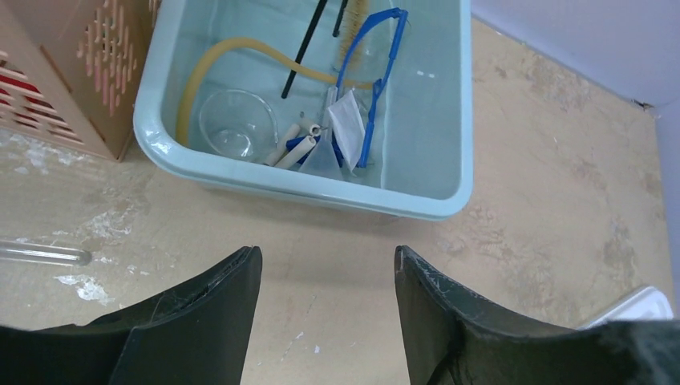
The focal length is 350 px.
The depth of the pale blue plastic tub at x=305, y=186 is 0.195 m.
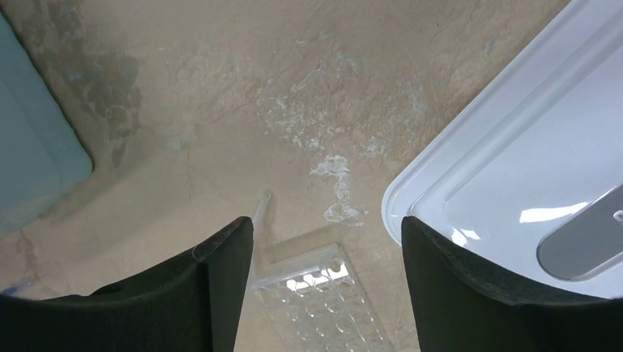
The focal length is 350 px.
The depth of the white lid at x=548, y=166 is 0.200 m.
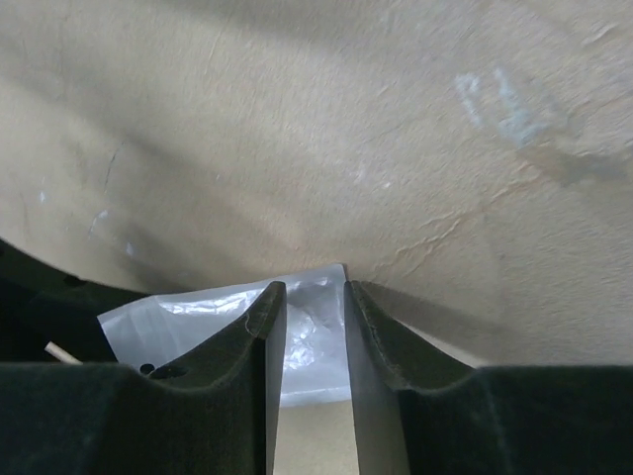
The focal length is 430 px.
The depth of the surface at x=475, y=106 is 0.107 m.
